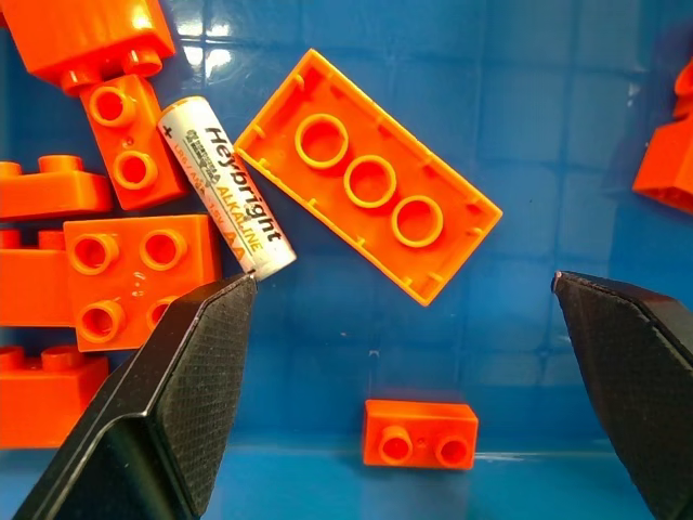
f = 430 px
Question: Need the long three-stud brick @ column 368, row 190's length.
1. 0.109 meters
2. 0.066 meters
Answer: 2

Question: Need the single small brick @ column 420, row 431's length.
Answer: 0.033 meters

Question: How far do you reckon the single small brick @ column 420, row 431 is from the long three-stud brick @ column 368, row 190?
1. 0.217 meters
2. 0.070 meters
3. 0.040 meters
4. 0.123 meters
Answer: 2

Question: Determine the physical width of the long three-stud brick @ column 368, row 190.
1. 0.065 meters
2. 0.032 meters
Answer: 2

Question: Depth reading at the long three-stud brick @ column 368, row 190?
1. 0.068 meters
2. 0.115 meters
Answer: 2

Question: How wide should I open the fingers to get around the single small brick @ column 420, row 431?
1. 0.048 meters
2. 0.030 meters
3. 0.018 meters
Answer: 3

